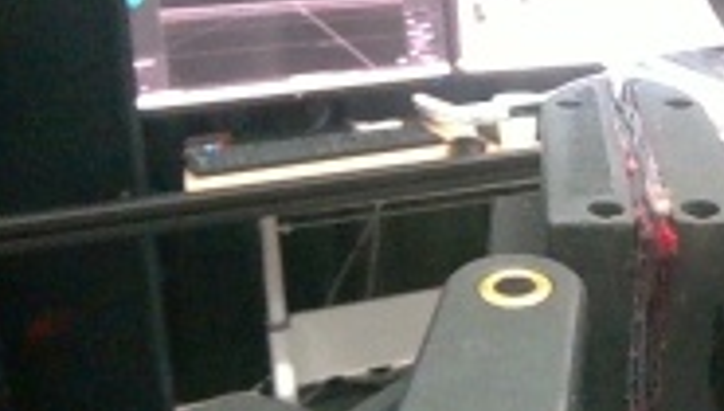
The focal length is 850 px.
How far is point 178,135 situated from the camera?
1.673 m

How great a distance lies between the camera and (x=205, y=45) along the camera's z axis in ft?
5.073

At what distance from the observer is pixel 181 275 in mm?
2030

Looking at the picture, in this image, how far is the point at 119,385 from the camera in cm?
176.6

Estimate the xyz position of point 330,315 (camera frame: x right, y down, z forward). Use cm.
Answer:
(-5.2, 21.2, 174.5)

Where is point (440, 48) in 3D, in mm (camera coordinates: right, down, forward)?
(153, -303, 1633)

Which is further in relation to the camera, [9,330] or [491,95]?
[9,330]

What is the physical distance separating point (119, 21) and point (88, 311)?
23.12 inches

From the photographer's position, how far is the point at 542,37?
166.8cm

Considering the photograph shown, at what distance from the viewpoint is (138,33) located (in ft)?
4.994

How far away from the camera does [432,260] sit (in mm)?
1994

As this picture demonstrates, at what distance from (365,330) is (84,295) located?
1.755 feet

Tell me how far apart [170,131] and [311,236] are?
41.4cm

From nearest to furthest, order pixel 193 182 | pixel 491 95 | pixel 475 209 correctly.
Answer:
pixel 193 182, pixel 491 95, pixel 475 209

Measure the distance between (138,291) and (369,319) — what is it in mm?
432

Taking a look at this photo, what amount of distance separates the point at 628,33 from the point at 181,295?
114.5cm

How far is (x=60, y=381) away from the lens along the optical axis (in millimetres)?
1911

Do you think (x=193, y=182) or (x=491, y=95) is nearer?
(x=193, y=182)

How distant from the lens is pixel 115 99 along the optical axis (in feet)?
5.122

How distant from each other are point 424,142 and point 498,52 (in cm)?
27.8

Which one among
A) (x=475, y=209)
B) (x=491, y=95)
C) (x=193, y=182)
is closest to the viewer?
(x=193, y=182)

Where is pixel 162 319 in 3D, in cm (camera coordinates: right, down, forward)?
(-34.3, 19.8, 164.6)

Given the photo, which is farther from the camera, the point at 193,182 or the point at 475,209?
the point at 475,209
